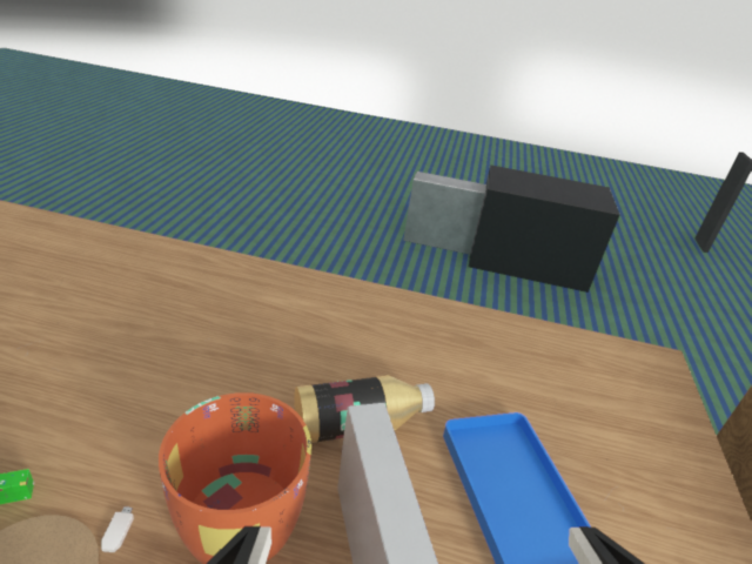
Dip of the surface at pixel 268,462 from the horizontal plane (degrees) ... 79
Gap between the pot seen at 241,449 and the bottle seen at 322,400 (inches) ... 1.2
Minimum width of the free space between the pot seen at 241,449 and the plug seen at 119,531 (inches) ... 1.6
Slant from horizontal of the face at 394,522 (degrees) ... 0
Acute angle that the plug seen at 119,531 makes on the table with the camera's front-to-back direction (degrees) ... 2
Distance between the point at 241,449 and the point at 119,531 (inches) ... 4.6
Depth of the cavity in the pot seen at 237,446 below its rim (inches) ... 3.7
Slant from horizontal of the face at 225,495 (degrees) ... 0
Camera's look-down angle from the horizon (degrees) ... 34
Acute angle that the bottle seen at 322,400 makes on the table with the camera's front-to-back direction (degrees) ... 69
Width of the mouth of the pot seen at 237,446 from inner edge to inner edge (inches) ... 4.4
